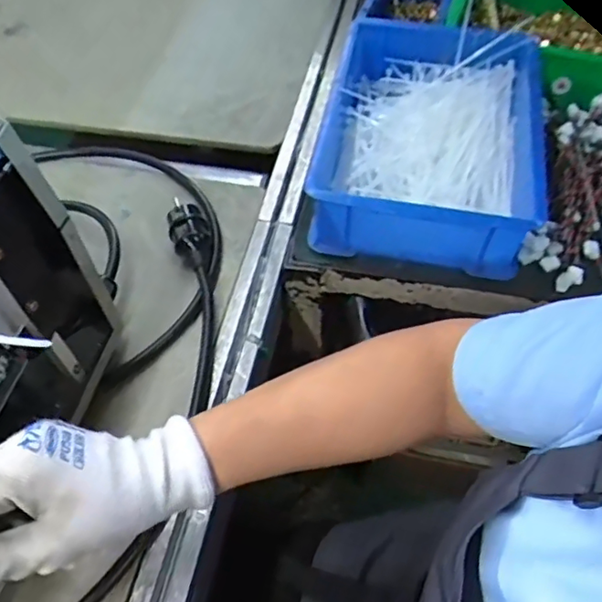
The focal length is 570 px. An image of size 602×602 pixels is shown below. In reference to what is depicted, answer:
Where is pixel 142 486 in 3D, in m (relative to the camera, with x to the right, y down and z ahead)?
(-0.088, 0.102, 0.315)

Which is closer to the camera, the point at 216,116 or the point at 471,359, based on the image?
the point at 471,359

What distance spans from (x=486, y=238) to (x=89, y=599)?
42.8 cm

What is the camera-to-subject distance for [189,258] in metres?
0.555

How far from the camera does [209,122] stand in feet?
2.329

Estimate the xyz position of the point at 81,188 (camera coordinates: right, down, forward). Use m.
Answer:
(-0.246, -0.126, 0.643)

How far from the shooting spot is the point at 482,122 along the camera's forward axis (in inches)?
25.24

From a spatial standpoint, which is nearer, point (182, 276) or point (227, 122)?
point (182, 276)

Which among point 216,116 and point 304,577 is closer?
point 304,577

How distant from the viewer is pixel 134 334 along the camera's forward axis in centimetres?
52.7

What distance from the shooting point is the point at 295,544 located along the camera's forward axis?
67.2 centimetres

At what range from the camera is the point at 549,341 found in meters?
0.321

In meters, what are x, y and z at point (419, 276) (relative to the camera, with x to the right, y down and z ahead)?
(0.114, -0.024, 0.553)

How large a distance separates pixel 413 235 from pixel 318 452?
0.232m

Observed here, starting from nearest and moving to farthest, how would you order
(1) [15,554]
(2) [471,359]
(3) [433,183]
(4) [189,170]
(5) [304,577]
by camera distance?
1. (1) [15,554]
2. (2) [471,359]
3. (5) [304,577]
4. (3) [433,183]
5. (4) [189,170]

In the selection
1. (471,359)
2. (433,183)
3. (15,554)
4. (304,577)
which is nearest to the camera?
(15,554)

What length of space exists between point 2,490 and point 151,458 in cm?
7.7

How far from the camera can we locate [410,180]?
0.595 metres

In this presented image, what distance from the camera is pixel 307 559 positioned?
666mm

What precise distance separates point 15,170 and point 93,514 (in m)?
0.212

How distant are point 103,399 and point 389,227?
0.293 meters

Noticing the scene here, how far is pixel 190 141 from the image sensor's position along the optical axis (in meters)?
0.706

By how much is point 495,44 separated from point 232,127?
1.072ft
